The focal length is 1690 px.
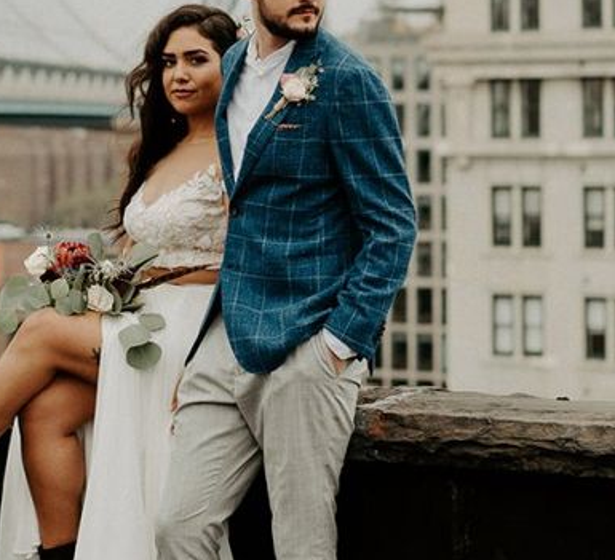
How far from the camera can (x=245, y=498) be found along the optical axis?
11.6ft

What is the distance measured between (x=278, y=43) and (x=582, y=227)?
117 ft

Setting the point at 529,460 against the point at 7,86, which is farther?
the point at 7,86

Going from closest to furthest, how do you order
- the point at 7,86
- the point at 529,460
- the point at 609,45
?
the point at 529,460 → the point at 609,45 → the point at 7,86

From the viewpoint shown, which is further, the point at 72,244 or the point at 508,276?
the point at 508,276

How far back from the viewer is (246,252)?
330 cm

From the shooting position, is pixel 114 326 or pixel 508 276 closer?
pixel 114 326

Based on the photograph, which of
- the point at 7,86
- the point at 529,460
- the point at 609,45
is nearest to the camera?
the point at 529,460

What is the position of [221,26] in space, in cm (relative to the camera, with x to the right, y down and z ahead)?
(-19, -55, 366)

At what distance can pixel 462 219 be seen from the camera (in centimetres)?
3909

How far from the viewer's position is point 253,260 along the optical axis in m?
3.28

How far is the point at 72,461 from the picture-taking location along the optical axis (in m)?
3.52

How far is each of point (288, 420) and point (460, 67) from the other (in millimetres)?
36245

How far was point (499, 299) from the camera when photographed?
3882cm

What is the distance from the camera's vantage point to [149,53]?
3.70 meters

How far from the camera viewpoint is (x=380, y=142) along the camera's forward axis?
326 cm

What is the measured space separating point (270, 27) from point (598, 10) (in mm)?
36184

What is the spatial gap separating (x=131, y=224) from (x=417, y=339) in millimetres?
65423

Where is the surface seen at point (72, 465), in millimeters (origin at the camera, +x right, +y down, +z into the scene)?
(-491, 388, 3516)

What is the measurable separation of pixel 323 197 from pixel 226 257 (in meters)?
0.23

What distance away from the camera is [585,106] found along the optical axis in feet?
126

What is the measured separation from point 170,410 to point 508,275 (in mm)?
35401

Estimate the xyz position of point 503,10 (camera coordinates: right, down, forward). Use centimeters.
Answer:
(440, -606, 3856)
